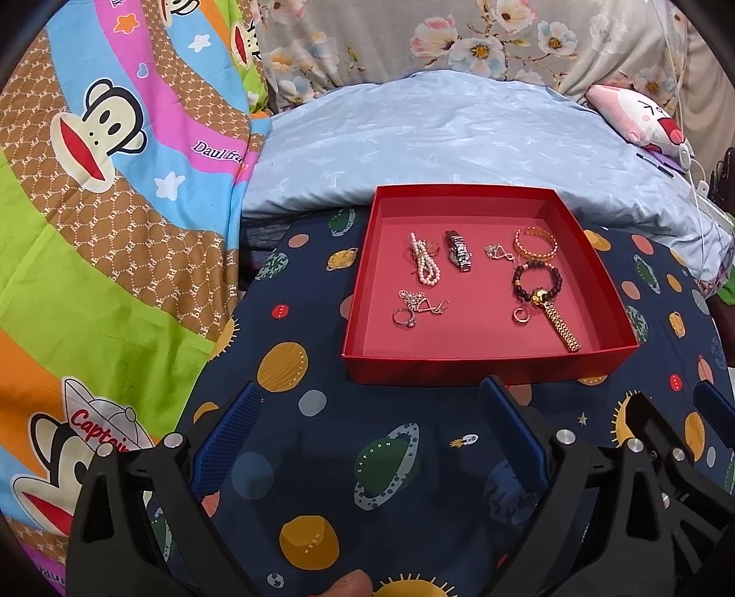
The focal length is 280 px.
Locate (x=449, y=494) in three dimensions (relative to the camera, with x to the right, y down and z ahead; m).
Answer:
(0.057, 0.138, 0.159)

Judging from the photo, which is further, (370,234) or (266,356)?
(370,234)

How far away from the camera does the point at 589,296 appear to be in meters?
0.23

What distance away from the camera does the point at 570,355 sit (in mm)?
159

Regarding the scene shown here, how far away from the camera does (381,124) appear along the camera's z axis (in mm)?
543

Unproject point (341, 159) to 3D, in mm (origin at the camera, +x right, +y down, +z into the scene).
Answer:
(-44, -236, 435)

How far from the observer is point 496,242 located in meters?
0.31

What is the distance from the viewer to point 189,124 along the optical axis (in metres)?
0.42

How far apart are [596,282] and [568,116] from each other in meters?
0.81

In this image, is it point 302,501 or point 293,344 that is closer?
point 302,501

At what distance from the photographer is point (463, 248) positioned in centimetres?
29.1

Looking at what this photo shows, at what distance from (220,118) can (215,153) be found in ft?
0.42

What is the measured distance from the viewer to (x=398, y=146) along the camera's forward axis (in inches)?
17.47

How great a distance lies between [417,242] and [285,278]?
16.1 centimetres

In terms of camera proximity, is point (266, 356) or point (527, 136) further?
point (527, 136)

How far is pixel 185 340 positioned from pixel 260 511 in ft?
0.76

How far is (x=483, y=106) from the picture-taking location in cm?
61.1

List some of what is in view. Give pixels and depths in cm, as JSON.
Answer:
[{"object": "planet-print bed cover", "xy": [321, 441], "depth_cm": 19.9}]
